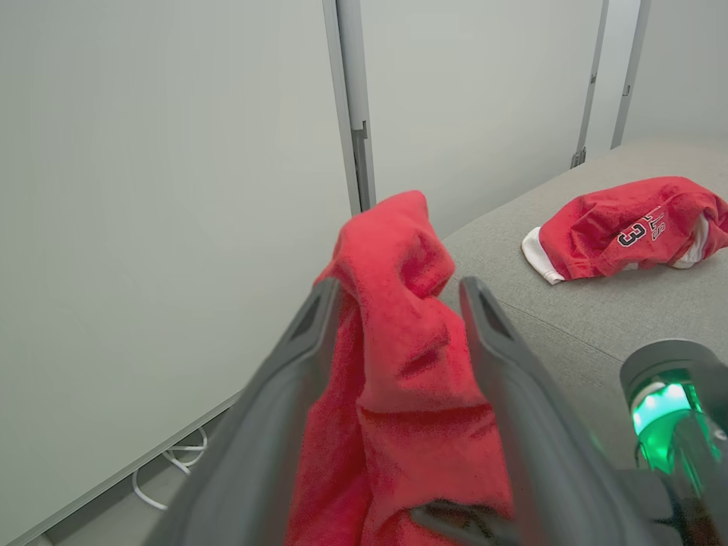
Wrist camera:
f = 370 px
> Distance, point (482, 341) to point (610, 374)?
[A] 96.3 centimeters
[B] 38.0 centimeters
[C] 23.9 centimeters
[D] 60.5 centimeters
B
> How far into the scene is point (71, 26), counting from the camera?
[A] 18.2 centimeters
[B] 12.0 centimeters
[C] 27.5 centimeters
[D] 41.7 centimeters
D
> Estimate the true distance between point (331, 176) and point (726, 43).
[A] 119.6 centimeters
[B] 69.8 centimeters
A
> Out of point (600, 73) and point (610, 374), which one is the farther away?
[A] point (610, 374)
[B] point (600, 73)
B
